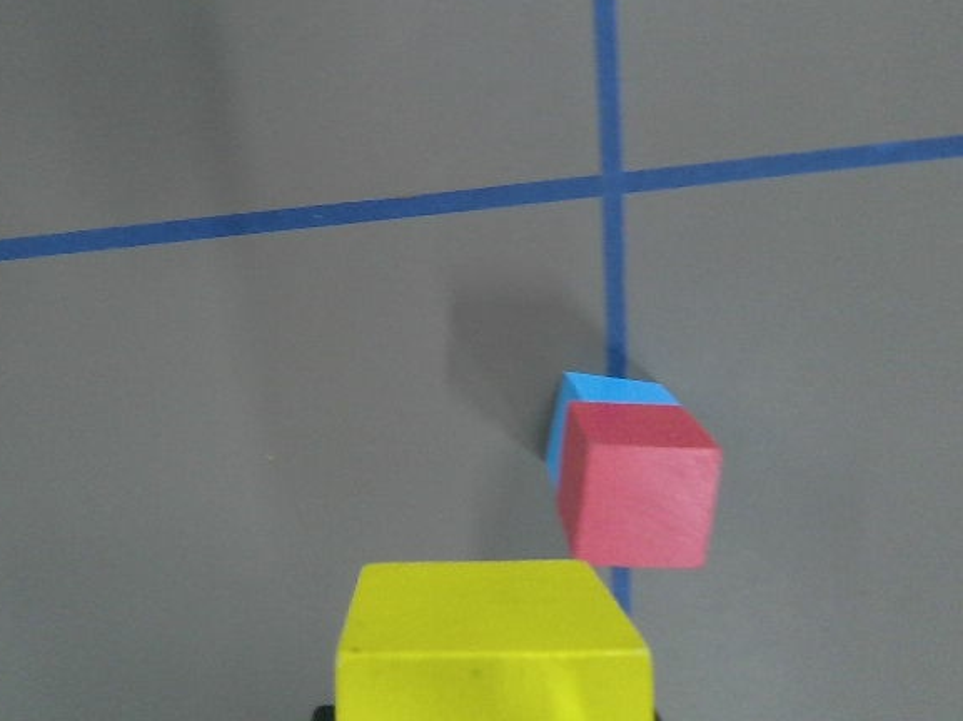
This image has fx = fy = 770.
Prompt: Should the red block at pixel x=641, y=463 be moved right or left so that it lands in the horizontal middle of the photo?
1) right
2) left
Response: 2

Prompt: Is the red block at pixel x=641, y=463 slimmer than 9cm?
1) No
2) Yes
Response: 2

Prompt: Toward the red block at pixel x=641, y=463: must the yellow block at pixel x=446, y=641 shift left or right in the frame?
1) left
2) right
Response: 2

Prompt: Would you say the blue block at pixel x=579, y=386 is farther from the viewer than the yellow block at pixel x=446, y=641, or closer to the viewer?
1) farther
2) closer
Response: 1

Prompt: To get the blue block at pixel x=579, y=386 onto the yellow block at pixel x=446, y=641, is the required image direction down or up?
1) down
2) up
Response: 1

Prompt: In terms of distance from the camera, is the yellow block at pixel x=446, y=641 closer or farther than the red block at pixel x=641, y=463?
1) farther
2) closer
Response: 2

